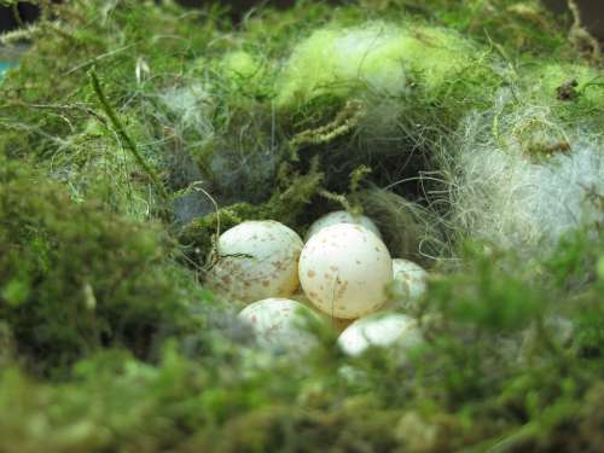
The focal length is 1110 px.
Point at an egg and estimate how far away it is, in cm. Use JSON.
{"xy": [346, 271], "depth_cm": 14.5}
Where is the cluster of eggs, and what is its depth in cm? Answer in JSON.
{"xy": [321, 279], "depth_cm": 14.6}
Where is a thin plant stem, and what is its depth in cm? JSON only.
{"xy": [126, 135], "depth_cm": 14.7}
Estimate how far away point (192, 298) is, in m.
0.129
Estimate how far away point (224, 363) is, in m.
0.114
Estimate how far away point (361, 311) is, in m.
0.146
